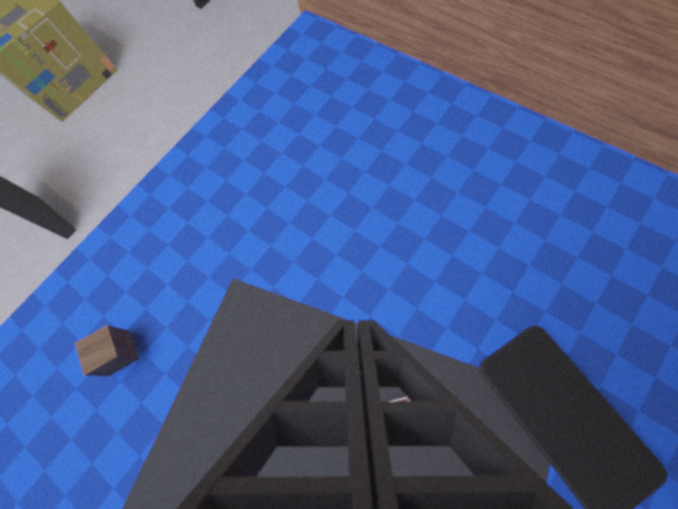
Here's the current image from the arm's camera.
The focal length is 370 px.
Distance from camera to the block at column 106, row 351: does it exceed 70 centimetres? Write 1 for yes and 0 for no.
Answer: 0
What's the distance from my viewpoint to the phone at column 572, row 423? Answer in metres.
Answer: 0.320 metres.
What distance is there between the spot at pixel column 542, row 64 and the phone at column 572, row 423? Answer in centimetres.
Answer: 35.3 centimetres.
